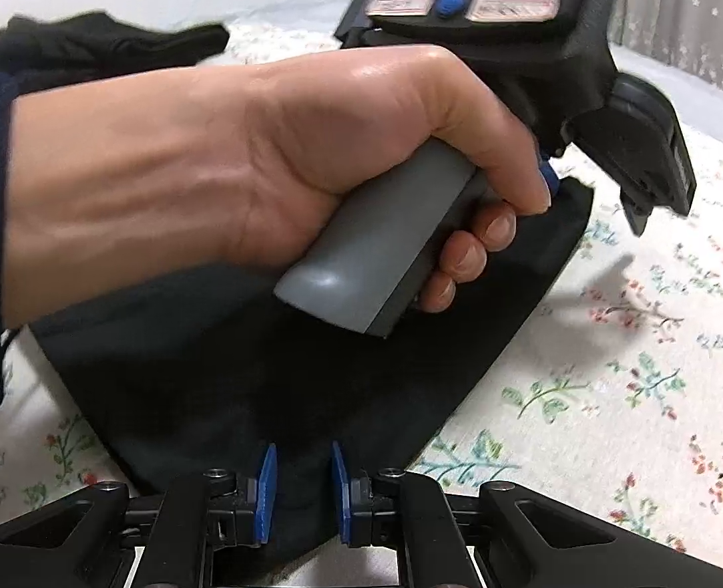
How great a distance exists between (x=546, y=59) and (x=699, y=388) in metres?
0.177

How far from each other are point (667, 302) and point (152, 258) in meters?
0.262

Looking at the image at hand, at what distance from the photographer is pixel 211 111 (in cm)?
11.7

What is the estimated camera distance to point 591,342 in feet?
0.731

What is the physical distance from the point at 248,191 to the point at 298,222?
0.017m

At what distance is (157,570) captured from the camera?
57 mm

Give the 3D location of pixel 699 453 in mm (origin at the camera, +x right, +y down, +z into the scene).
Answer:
(150, 65, 175)

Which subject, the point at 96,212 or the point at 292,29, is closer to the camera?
the point at 96,212

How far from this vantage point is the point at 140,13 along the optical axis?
1284 millimetres

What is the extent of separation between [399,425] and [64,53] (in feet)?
1.800

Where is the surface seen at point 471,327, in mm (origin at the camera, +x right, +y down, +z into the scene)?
(48, 14, 216)

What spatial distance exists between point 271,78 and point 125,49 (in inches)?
18.65

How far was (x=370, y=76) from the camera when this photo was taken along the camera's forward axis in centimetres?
11.7

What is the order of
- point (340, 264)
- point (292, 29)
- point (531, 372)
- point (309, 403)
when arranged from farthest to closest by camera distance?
point (292, 29), point (531, 372), point (309, 403), point (340, 264)

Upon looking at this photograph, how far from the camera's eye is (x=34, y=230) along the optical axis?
9.7 cm

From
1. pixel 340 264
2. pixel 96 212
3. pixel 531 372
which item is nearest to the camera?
pixel 96 212

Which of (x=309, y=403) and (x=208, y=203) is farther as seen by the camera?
(x=309, y=403)

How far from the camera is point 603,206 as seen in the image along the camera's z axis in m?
0.324

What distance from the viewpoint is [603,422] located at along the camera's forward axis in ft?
0.615

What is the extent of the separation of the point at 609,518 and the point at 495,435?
0.056 meters

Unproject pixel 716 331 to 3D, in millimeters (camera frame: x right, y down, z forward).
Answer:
(204, 16, 234)

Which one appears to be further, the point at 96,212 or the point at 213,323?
the point at 213,323

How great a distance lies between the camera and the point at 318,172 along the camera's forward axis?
0.429 feet
